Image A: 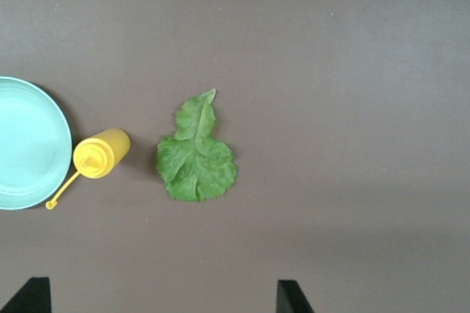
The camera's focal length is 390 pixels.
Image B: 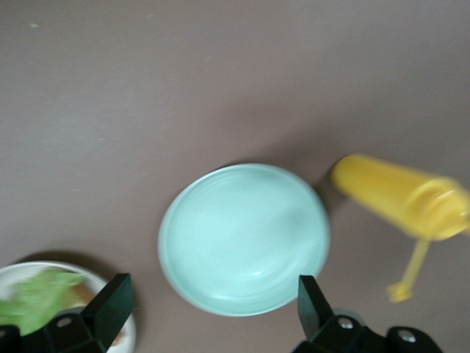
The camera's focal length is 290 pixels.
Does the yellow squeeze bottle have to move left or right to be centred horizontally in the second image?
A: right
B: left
B
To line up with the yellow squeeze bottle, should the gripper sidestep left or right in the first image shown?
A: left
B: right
A
